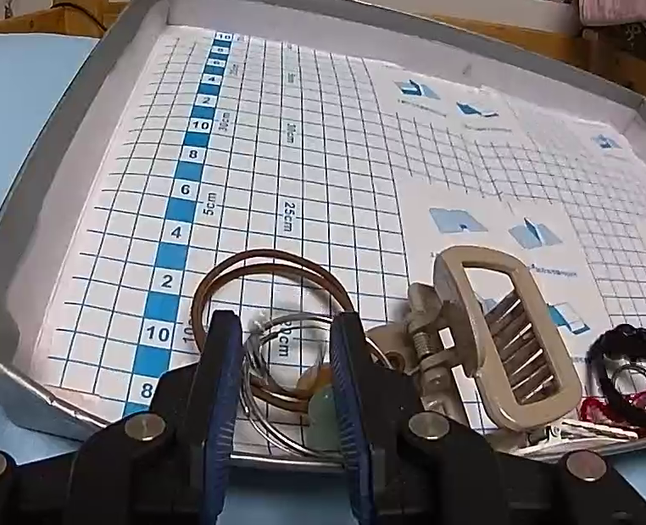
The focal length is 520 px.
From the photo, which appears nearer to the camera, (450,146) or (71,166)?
(71,166)

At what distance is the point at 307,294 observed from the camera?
160 millimetres

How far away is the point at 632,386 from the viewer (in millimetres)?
165

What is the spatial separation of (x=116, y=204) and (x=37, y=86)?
8.2cm

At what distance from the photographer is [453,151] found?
24.3 centimetres

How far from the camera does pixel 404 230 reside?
19.2 cm

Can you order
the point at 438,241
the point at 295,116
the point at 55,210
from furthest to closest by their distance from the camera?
the point at 295,116 > the point at 438,241 > the point at 55,210

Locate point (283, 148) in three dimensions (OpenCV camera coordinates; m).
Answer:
(-0.016, -0.046, 0.207)

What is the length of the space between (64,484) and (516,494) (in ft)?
0.225

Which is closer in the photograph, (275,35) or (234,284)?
(234,284)

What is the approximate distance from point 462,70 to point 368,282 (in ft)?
0.643

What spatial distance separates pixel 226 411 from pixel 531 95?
0.305 metres

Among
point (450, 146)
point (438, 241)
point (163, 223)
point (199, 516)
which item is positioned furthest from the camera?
point (450, 146)

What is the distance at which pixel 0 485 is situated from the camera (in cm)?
6.1

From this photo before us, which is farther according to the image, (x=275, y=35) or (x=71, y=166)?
(x=275, y=35)

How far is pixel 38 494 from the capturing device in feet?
0.216

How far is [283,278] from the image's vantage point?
16.2 centimetres

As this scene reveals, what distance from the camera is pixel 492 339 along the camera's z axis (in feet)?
0.432

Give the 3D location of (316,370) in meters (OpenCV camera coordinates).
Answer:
(-0.001, 0.029, 0.137)

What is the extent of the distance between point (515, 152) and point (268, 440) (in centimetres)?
21.1

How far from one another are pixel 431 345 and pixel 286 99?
146 mm

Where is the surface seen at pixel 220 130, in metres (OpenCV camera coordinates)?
(-0.041, -0.053, 0.205)

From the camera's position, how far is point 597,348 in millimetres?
173
